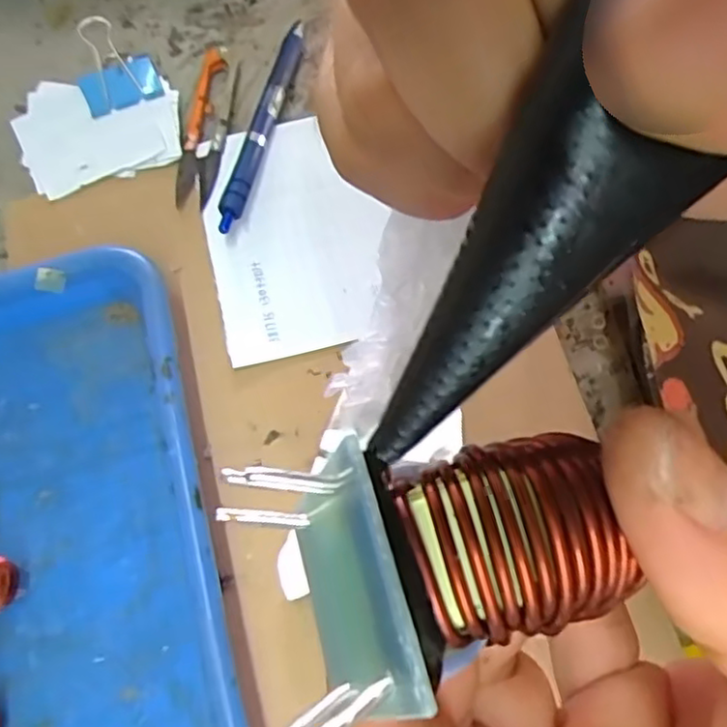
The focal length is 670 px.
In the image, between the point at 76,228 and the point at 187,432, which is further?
the point at 76,228

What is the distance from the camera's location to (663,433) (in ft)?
0.23

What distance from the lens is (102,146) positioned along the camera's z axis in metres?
0.36

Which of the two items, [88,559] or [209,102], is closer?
[88,559]

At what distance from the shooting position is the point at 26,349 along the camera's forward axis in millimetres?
324

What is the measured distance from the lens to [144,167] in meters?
0.35

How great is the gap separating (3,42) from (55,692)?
0.35m

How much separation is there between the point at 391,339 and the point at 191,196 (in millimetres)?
240

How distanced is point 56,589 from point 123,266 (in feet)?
0.47

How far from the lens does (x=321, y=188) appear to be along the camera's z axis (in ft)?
1.16

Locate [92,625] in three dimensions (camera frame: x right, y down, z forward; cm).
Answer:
(-11.4, 10.9, 29.1)

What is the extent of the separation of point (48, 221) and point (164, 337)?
11.3 centimetres

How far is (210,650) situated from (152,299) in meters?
0.15

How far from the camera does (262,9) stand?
15.41 inches

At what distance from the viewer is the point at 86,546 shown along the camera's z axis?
301 millimetres

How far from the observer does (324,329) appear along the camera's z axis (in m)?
0.33

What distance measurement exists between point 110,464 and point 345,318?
0.13 meters

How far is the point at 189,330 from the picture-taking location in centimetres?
33.0

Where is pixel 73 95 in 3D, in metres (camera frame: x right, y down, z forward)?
(-0.157, -0.146, 0.361)

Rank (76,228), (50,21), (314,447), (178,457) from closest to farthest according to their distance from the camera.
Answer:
(178,457), (314,447), (76,228), (50,21)

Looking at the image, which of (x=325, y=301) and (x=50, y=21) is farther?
(x=50, y=21)

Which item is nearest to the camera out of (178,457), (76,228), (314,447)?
(178,457)

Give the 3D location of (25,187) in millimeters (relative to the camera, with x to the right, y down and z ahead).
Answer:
(-180, -94, 357)
